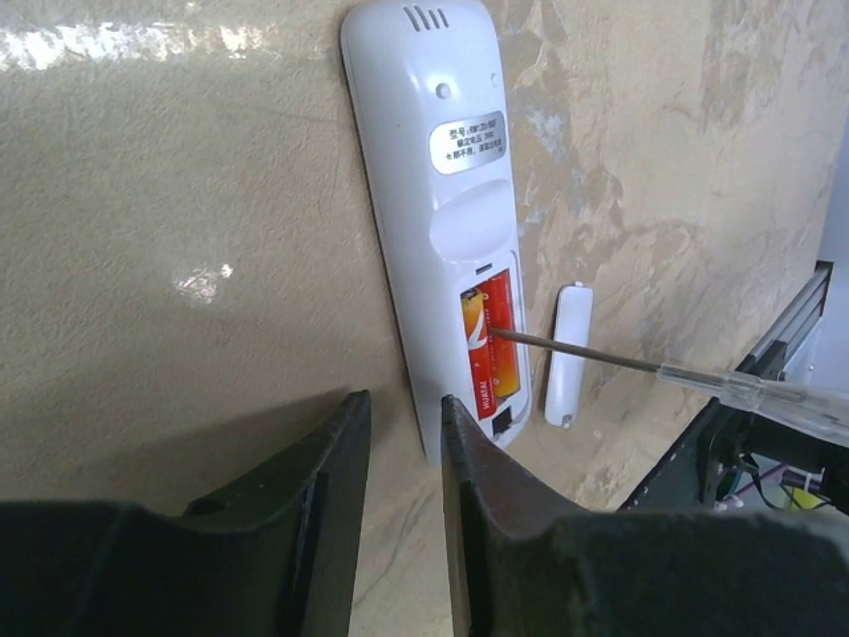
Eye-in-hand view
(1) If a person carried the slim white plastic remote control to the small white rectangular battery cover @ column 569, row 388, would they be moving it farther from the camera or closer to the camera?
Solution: Farther
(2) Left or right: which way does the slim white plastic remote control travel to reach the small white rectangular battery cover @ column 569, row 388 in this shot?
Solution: Right
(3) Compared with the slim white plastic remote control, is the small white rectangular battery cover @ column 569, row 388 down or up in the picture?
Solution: Down
